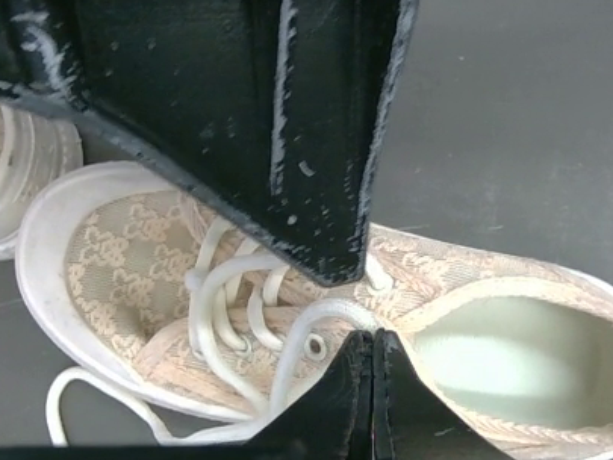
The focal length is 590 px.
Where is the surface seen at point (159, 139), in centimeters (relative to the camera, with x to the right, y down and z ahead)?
(-2.7, -1.7, 11.5)

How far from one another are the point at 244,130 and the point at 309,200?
23mm

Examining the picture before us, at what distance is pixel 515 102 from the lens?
0.258 meters

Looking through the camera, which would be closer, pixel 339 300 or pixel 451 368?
pixel 339 300

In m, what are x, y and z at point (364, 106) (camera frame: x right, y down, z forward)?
(0.012, -0.026, 0.126)

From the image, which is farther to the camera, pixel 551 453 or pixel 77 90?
pixel 551 453

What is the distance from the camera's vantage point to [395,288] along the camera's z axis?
18.1 centimetres

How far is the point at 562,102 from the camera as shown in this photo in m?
0.254

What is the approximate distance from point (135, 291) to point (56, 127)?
86 millimetres

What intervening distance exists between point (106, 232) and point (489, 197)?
0.512 feet

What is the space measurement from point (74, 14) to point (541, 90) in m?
0.212

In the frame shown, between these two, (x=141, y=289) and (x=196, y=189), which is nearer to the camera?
(x=196, y=189)

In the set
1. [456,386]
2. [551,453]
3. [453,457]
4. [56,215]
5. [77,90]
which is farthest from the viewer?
[56,215]

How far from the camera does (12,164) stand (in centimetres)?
24.2

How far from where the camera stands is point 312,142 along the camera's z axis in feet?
0.416

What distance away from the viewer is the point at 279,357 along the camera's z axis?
18.6 cm

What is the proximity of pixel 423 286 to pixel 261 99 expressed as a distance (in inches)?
3.40

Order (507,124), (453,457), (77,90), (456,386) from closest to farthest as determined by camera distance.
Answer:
(453,457) < (77,90) < (456,386) < (507,124)

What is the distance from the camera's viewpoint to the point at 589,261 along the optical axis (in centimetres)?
24.2

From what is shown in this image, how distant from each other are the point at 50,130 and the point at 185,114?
0.555 ft

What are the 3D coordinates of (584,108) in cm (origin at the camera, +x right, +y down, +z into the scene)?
(12.3, -5.4, 25.2)

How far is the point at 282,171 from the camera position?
12.8 cm

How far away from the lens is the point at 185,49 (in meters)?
0.109
